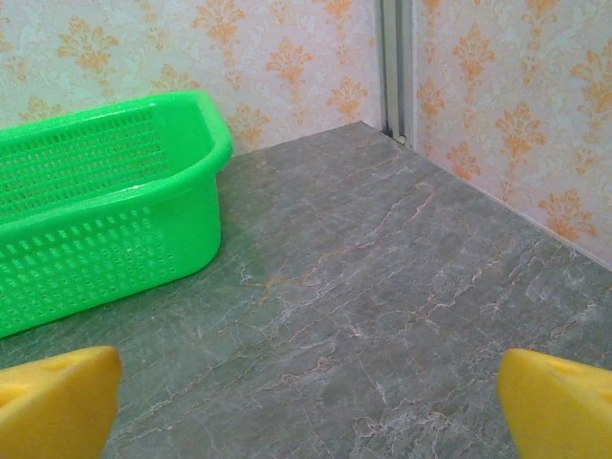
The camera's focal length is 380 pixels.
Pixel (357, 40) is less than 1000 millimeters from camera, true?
Yes.

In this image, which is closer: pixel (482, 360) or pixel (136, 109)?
pixel (482, 360)

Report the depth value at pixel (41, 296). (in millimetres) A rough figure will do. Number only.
250

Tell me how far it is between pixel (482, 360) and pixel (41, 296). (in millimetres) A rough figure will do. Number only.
281

